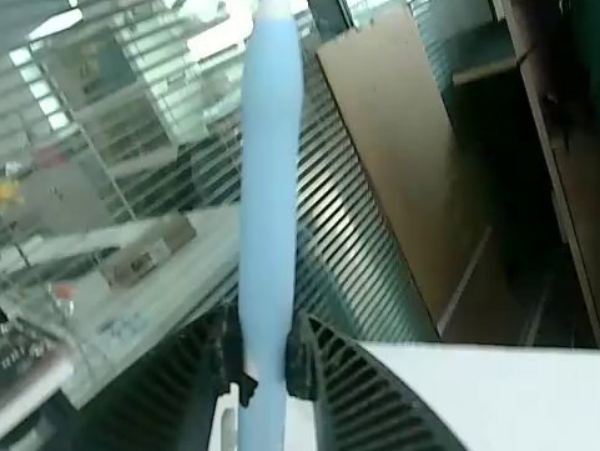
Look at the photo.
### Find the depth of point (489, 164). [meters]
1.80 metres

### Point (489, 164) from point (391, 216), distance? [meters]
0.64 metres

### What depth does the camera see point (346, 206) at? [meters]
1.21 metres

